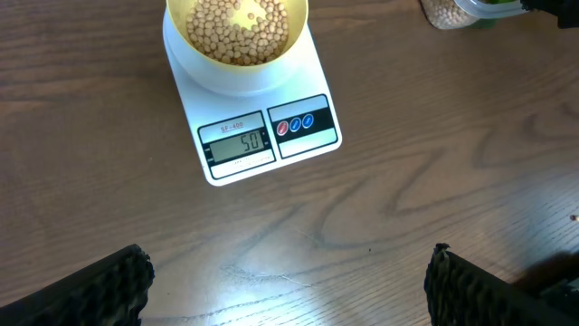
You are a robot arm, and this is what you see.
How far must the jaws travel forward to reach the level of the white scale at pixel [260, 130]? -> Along the gripper's pointing direction, the white scale at pixel [260, 130] lies ahead of the fingertips by 219 mm.
my fingertips and the display at pixel [236, 146], less than 400 mm apart? (yes/no) -> Yes
How far sideways must you move the gripper to be aligned with the white scale at pixel [260, 130]? -> For the fingers to line up with the white scale at pixel [260, 130], the hand should shift 33 mm left.
